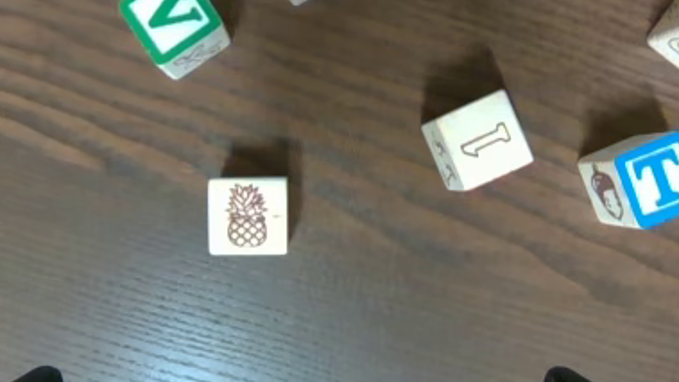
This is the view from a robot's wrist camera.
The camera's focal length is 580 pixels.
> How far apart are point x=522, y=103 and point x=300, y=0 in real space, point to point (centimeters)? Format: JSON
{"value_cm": 10.6}
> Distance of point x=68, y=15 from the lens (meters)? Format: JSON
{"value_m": 0.246}
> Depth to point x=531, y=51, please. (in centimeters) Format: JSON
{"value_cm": 26.1}
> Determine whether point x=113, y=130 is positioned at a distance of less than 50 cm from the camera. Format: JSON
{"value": true}
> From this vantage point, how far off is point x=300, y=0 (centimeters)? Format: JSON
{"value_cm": 24.7}
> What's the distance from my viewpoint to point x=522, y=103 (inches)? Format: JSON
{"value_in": 10.3}
